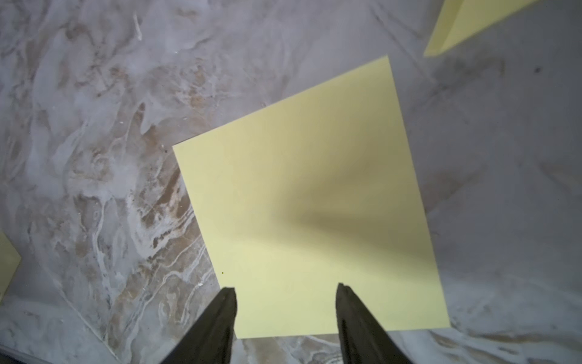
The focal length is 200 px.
estimated width of the paper (cm): 14.6
